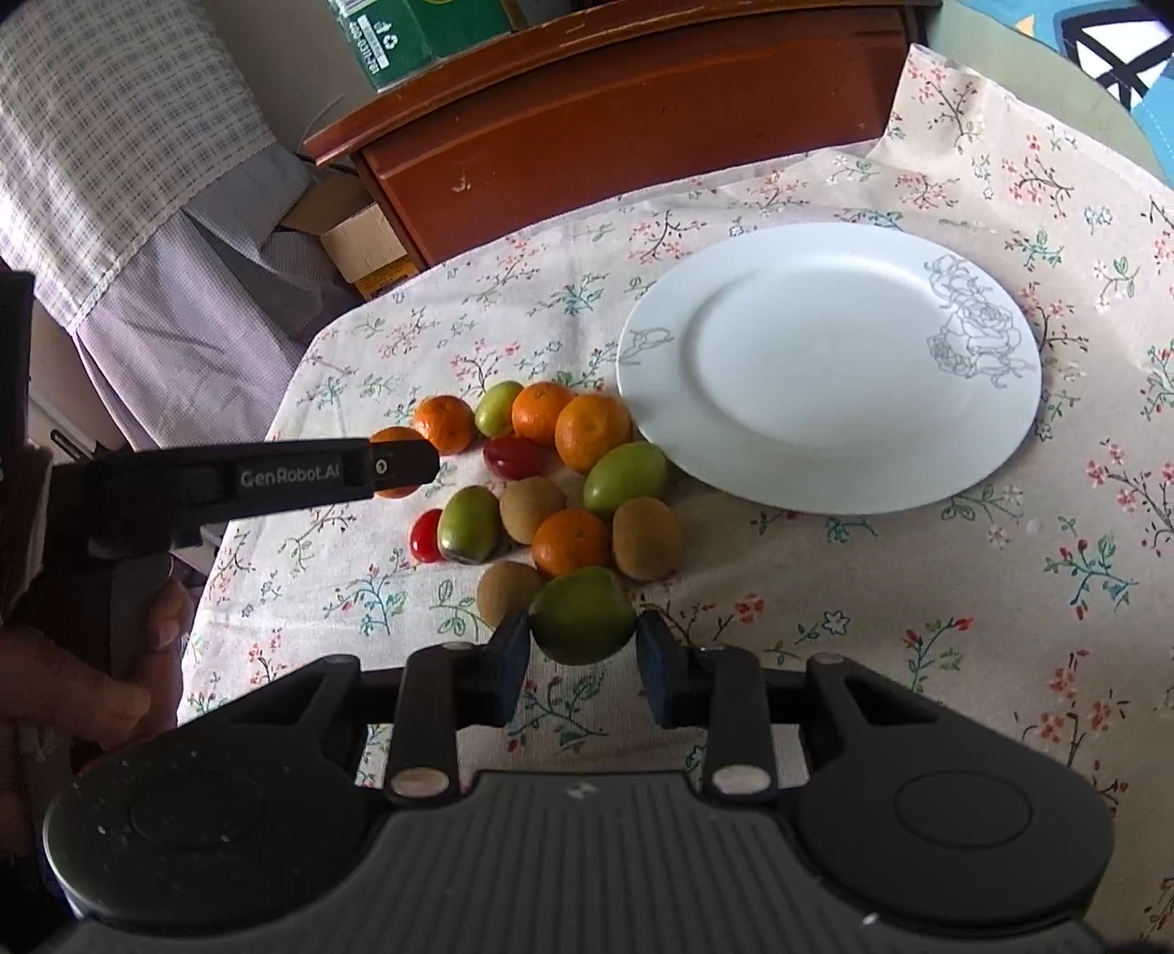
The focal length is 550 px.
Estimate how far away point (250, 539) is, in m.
0.305
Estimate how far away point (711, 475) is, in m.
0.198
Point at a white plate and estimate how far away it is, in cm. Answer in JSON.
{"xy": [813, 369], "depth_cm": 22.5}
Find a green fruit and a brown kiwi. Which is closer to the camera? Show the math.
Green fruit: pixel (580, 617), depth ≈ 13.3 cm
Brown kiwi: pixel (646, 531), depth ≈ 18.7 cm
Compare the depths: 13.3 < 18.7
Closer to the camera: green fruit
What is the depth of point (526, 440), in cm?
24.7
